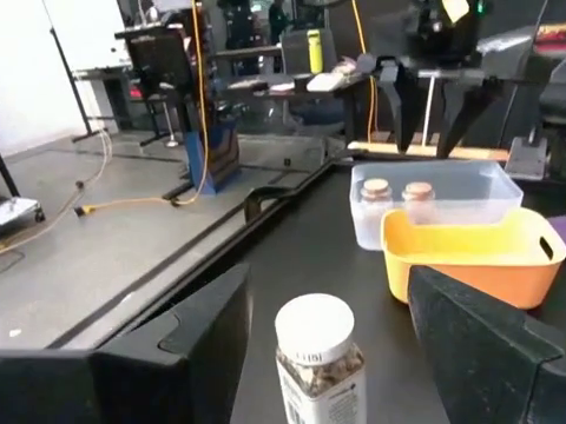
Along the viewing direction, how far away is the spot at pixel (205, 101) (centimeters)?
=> about 249.4 centimeters
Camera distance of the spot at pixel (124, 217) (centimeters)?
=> about 284.6 centimeters
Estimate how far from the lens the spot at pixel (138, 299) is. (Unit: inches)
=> about 74.5 inches
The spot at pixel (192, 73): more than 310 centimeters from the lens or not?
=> no
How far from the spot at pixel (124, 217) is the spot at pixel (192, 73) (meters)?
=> about 1.204 meters
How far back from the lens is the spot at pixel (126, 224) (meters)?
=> about 2.710 meters
